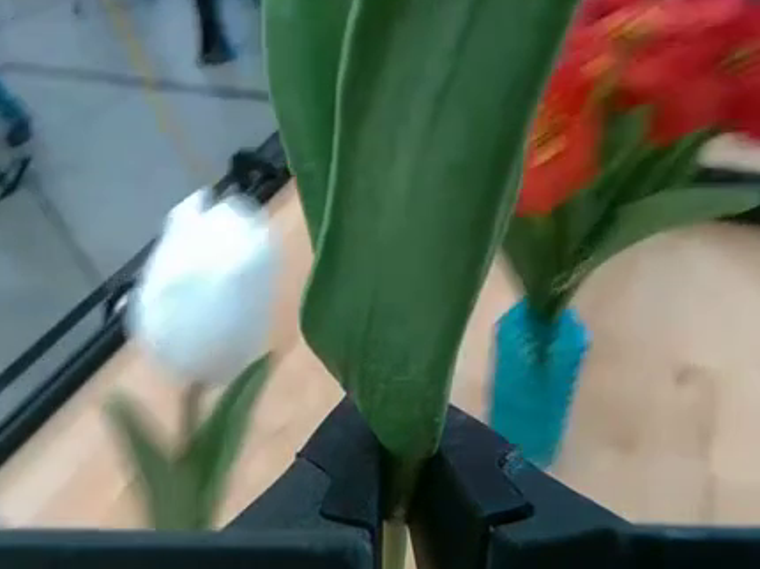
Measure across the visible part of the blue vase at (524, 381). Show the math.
Physical size ≈ 4.8 cm
Endpoints: (493, 376), (573, 391)
Size in the image = √((573 - 493)² + (391 - 376)²) = 81 px
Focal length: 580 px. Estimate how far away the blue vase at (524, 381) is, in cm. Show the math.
Distance from the camera = focal length · physical size / size in the image = 580 · 4.8 / 81 = 34.4 cm
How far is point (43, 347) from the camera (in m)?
1.856
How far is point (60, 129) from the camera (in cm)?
306.8
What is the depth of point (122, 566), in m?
0.035
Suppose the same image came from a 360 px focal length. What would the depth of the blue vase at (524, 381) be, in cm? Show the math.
Distance from the camera = focal length · physical size / size in the image = 360 · 4.8 / 81 = 21.3 cm
